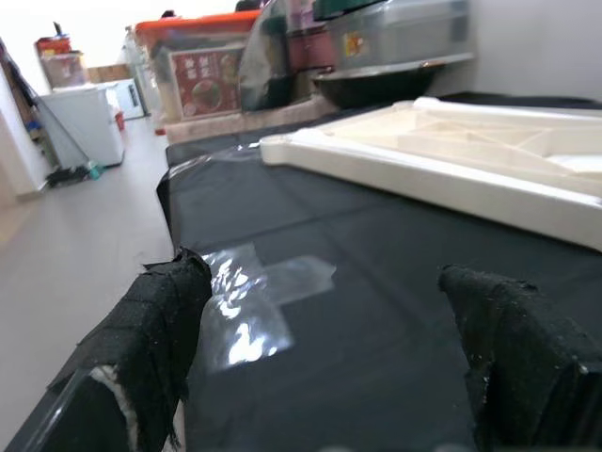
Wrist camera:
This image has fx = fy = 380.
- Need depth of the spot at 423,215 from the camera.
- 38.4 centimetres
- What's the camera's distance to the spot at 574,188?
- 33.0 centimetres
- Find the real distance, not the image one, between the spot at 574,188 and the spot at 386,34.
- 66.5 centimetres
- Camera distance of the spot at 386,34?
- 86.2 centimetres
